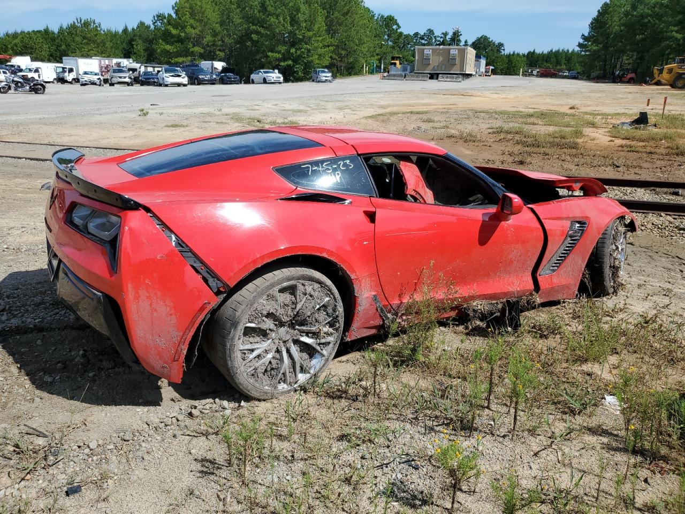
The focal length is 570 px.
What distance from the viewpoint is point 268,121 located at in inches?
782

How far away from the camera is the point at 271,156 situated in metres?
3.57

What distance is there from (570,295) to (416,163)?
1.77 m

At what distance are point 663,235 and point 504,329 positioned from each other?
467 centimetres

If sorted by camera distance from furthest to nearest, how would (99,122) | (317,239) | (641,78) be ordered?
1. (641,78)
2. (99,122)
3. (317,239)

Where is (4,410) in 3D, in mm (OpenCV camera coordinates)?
(-1851, 839, 3123)

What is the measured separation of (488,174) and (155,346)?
4.00 meters

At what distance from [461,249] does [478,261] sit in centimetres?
22

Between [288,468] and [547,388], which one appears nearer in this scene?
[288,468]

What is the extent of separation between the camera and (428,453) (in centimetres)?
297

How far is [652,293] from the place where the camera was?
18.0 feet

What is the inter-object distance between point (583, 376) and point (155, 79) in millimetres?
55705

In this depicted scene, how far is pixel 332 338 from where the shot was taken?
3.55 m

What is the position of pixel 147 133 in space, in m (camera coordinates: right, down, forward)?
(-5.75, -3.65, 16.84)

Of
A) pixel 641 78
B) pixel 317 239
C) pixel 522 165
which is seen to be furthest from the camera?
pixel 641 78

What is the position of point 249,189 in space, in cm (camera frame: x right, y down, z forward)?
(-54, -39, 329)

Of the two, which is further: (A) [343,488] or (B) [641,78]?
(B) [641,78]

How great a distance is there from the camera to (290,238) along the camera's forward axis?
3.21m

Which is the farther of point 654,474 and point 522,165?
point 522,165

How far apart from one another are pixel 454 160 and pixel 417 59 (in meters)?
70.7

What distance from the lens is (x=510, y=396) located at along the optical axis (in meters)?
3.29

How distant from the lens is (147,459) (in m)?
2.83

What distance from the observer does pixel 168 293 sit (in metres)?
2.92
